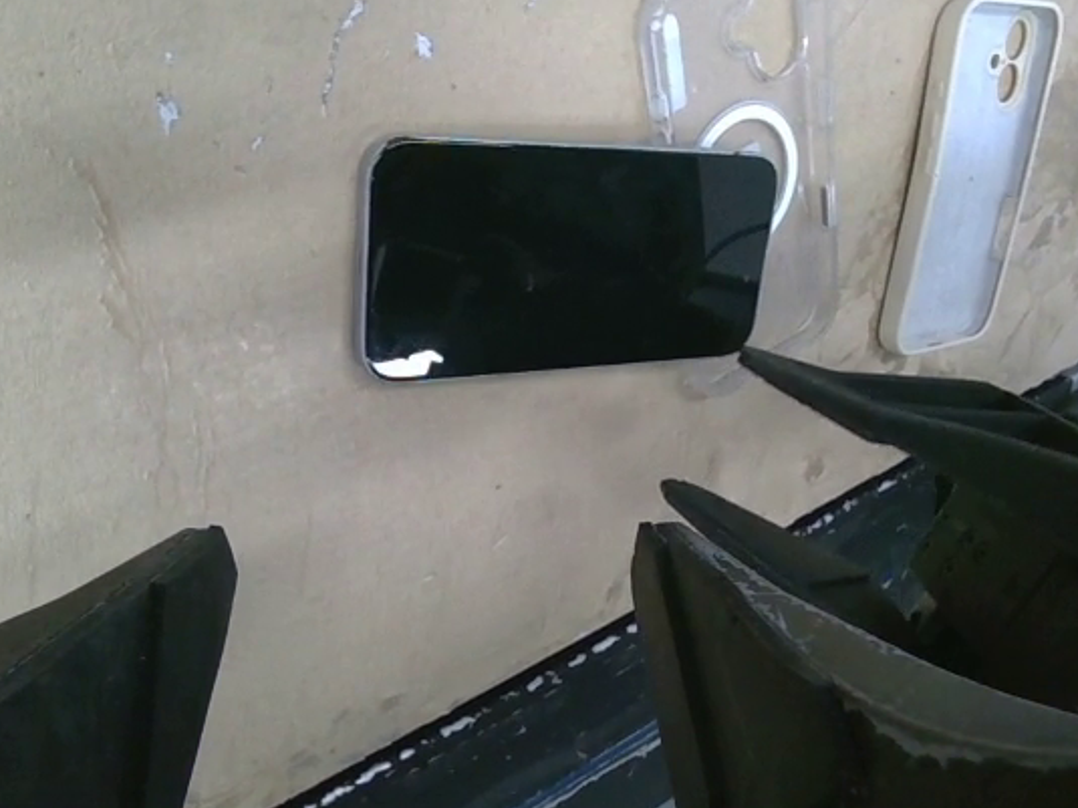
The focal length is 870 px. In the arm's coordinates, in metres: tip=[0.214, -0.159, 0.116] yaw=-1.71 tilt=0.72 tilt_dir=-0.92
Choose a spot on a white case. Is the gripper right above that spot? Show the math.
White case: pixel (980, 123)
Spot straight below the gripper: (240, 370)
Error right in the image ≈ 0.329 m
Error up in the image ≈ 0.059 m
Image right, in the arm's axes = (cos(yaw), sin(yaw)) = (cos(-1.71), sin(-1.71)) = (-0.139, -0.990)
Image up, in the arm's axes = (-sin(yaw), cos(yaw)) = (0.990, -0.139)
Move = error right × image right + error up × image up = 0.329 × (-0.139, -0.990) + 0.059 × (0.990, -0.139) = (0.013, -0.334) m
Goal = tip + move = (0.214, -0.159) + (0.013, -0.334) = (0.227, -0.493) m
Length of the move = √(0.013² + (-0.334)²) = 0.334 m
Lined up (within 0.02 m)? 0.334 ≥ 0.02, so no
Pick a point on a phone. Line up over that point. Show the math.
Phone: pixel (559, 256)
Spot straight below the gripper: (240, 370)
Error right in the image ≈ 0.099 m
Error up in the image ≈ 0.024 m
Image right, in the arm's axes = (cos(yaw), sin(yaw)) = (cos(-1.71), sin(-1.71)) = (-0.139, -0.990)
Image up, in the arm's axes = (-sin(yaw), cos(yaw)) = (0.990, -0.139)
Move = error right × image right + error up × image up = 0.099 × (-0.139, -0.990) + 0.024 × (0.990, -0.139) = (0.010, -0.101) m
Goal = tip + move = (0.214, -0.159) + (0.010, -0.101) = (0.224, -0.260) m
Length of the move = √(0.010² + (-0.101)²) = 0.101 m
Lined up before the move (within 0.02 m)? 0.101 ≥ 0.02, so no
